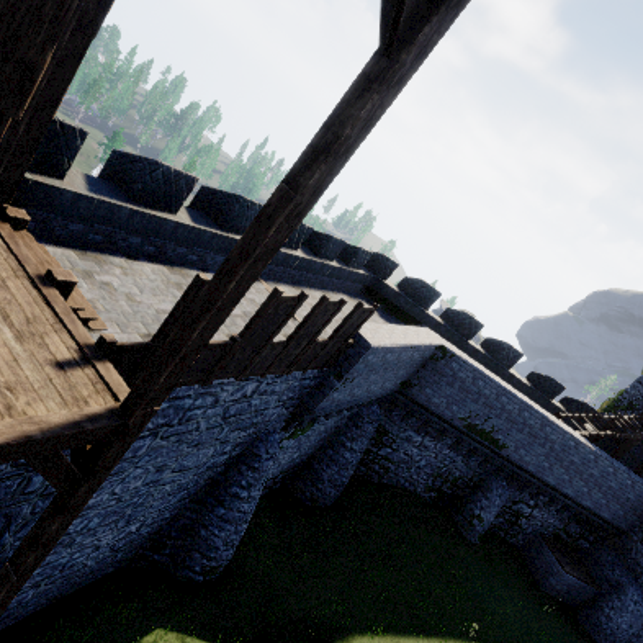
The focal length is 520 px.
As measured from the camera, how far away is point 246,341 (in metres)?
9.14

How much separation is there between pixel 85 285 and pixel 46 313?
261 centimetres

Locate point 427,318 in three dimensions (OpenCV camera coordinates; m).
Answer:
(4.82, -0.09, 25.38)

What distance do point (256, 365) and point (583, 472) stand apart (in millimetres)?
21695

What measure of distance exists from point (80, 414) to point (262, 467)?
996 centimetres

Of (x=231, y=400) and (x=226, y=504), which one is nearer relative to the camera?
(x=231, y=400)

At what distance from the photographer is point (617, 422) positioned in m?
27.8

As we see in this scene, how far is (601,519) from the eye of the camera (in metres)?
28.1

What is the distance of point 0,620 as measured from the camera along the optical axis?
10558 millimetres

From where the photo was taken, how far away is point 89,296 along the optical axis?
330 inches

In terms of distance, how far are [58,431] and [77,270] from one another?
16.0 ft

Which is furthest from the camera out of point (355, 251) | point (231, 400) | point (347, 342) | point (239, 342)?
point (355, 251)

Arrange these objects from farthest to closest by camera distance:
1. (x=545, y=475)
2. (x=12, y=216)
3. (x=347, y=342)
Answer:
(x=545, y=475) > (x=347, y=342) > (x=12, y=216)

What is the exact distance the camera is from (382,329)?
16.1 m

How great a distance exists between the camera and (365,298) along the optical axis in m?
24.0

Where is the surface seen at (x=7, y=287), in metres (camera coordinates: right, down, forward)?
(-3.85, -0.41, 5.98)

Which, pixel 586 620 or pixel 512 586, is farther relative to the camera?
pixel 586 620

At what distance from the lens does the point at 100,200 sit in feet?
30.2

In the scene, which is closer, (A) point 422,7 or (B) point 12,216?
(A) point 422,7

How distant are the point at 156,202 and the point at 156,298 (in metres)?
2.16

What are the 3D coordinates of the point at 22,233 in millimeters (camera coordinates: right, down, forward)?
(-4416, -1290, 7255)

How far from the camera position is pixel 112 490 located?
976 centimetres

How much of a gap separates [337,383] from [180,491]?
16.4ft
